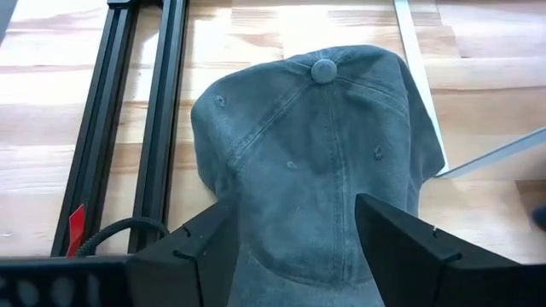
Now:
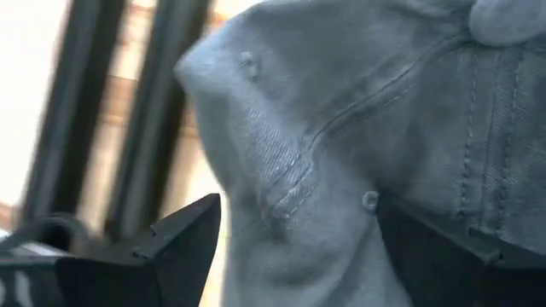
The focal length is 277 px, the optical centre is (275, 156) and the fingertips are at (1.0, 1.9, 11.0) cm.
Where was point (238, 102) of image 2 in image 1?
[214, 120]
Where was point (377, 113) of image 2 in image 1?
[286, 118]
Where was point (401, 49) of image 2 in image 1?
[290, 87]
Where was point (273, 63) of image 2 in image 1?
[232, 99]
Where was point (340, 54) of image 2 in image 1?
[262, 92]
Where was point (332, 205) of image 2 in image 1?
[263, 163]
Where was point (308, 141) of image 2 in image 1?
[251, 137]
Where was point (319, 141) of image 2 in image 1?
[258, 138]
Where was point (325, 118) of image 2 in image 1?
[260, 126]
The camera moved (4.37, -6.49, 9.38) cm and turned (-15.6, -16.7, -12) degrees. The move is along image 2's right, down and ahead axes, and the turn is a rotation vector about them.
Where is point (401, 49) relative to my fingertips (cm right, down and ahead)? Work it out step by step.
Match in image 1: (290, 87)
Lens distortion: small
Without the rotation = (290, 87) rotated by (15.6, 16.7, 12) degrees = (408, 5)
Shift in y = 5 − 49 = -44 px
Pixels from centre = 5 − 156 = -151 px
Depth = (focal length × move down − pixels from centre × move ahead) / shift = (277 × (-6.49) − (-151) × 9.38) / (-44) = (-1797.73 − (-1416.38)) / (-44) = -381.35 / (-44) = 8.7 cm
Right of the camera = (x − centre x) × depth / focal length = (401 − 275) × 8.7 / 277 = 4.0 cm
Down from the camera = (y − centre y) × depth / focal length = (49 − 156) × 8.7 / 277 = -3.4 cm
From the fingertips = (right, down, depth) − fingertips = (4.0, -3.4, 8.7) − (1.0, 1.9, 11.0) = (3.0, -5.3, -2.3) cm
Is that point where the fingertips would close? no
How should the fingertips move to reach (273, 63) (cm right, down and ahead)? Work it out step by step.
Match in image 1: (232, 99)
Lens distortion: small
Without the rotation = (232, 99) rotated by (15.6, 16.7, 12) degrees = (336, 13)
Shift in x = 336 − 273 = 63 px
Pixels from centre = 336 − 275 = 61 px
Depth = (focal length × move right − pixels from centre × move ahead) / shift = (277 × 4.37 − 61 × 9.38) / 63 = (1210.49 − 572.18) / 63 = 638.31 / 63 = 10.1 cm
Right of the camera = (x − centre x) × depth / focal length = (273 − 275) × 10.1 / 277 = -0.1 cm
Down from the camera = (y − centre y) × depth / focal length = (63 − 156) × 10.1 / 277 = -3.4 cm
From the fingertips = (right, down, depth) − fingertips = (-0.1, -3.4, 10.1) − (1.0, 1.9, 11.0) = (-1.1, -5.3, -0.9) cm
Is that point where the fingertips would close? no
